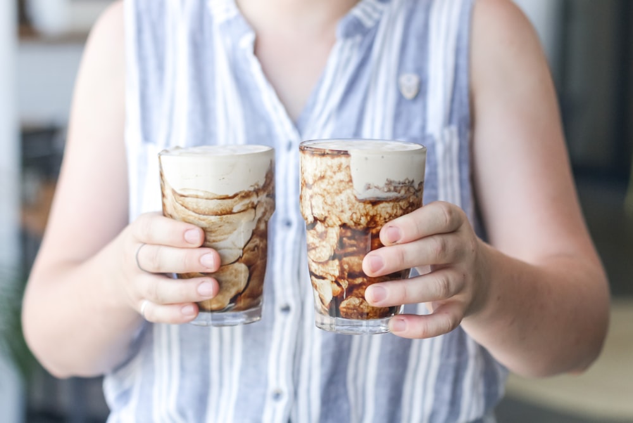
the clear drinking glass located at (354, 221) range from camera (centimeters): 67.9
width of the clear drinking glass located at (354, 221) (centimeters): 7.4
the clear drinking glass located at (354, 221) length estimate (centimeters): 12.3
